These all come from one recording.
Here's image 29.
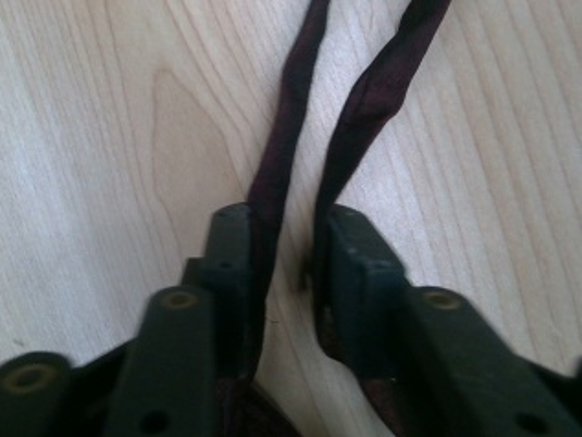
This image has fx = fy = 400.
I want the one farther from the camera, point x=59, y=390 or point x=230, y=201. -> point x=230, y=201
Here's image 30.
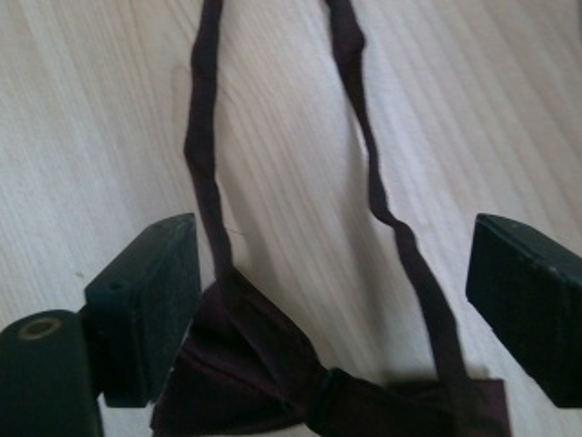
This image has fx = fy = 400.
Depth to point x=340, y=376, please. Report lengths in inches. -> around 5.3 in
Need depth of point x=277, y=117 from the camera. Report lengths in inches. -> around 5.7 in
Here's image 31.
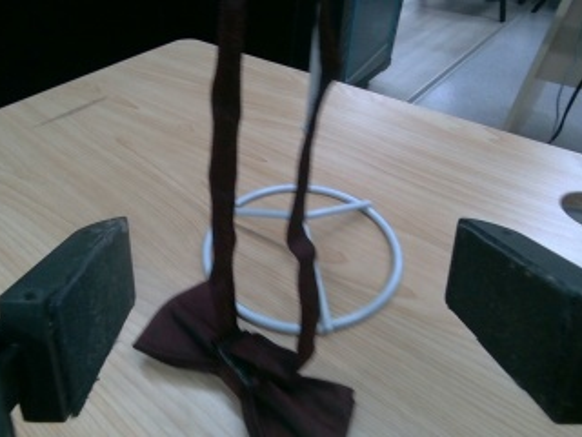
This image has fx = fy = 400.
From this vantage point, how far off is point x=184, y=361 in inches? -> around 8.0 in
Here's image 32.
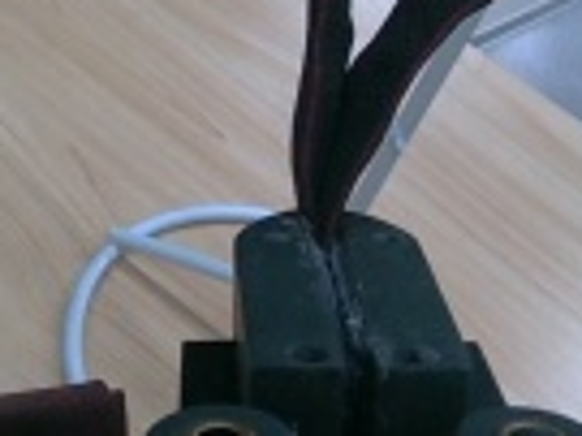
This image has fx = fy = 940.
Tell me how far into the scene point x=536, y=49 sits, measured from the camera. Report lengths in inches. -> around 81.8 in
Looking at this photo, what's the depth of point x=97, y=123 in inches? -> around 13.4 in
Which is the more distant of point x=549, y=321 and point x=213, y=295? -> point x=549, y=321
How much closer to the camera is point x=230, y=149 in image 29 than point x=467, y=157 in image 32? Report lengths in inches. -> 12.0 in
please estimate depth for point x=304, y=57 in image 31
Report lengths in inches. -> around 50.8 in
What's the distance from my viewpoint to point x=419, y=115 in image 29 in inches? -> around 4.3 in
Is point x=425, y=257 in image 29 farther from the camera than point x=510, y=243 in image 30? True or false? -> true
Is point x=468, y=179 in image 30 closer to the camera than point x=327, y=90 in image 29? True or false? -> false
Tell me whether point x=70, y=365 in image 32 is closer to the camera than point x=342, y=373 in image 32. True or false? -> false
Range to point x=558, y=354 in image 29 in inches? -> around 4.6 in
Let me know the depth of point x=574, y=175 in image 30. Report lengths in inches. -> around 5.4 in
